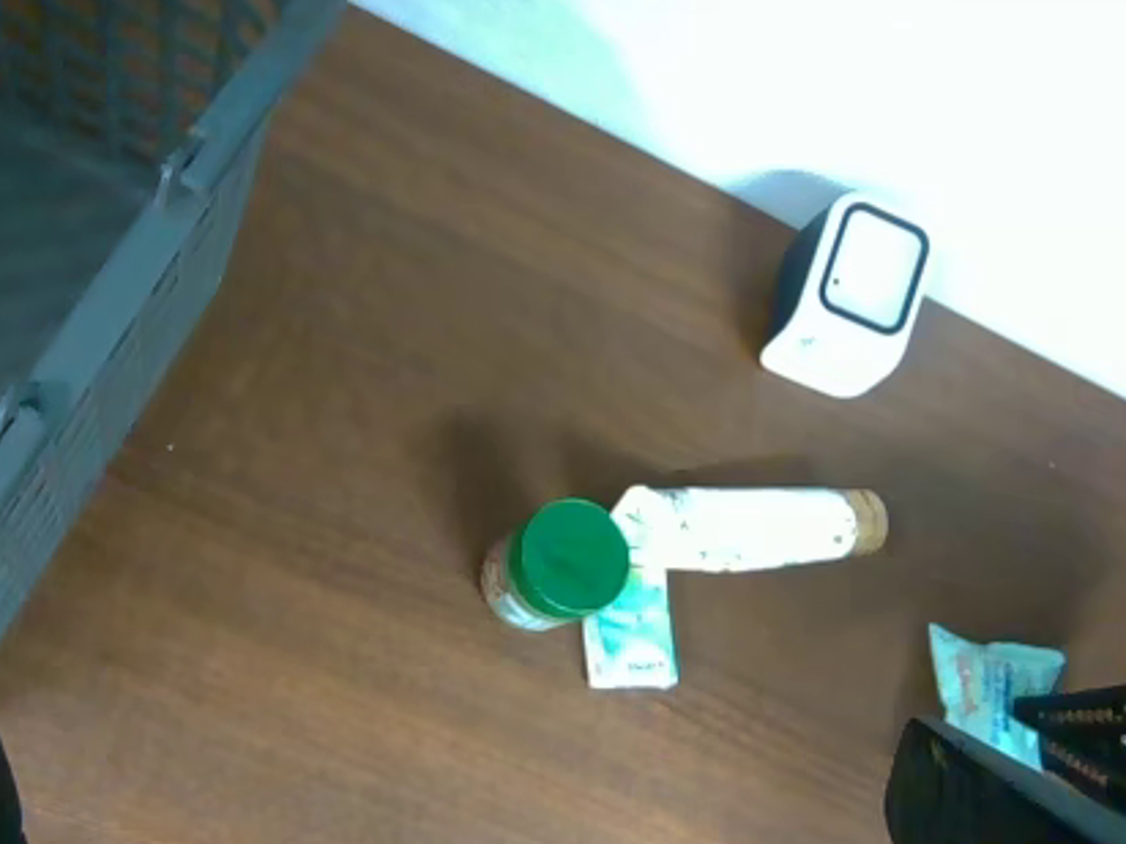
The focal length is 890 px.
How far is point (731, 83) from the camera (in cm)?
64.4
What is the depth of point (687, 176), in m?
0.722
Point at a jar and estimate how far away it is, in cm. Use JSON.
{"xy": [556, 564], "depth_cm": 50.1}
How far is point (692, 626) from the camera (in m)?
0.599
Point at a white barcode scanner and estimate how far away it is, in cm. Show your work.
Location: (859, 252)
Edges: (818, 388), (877, 200)
Size in the image = √((877 − 818)² + (388 − 200)²) = 197 px
Real size ≈ 14.2 cm
Depth = focal length × real size / size in the image = 890 × 14.2 / 197 = 64.2 cm
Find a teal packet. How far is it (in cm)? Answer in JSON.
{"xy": [987, 673], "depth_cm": 65.0}
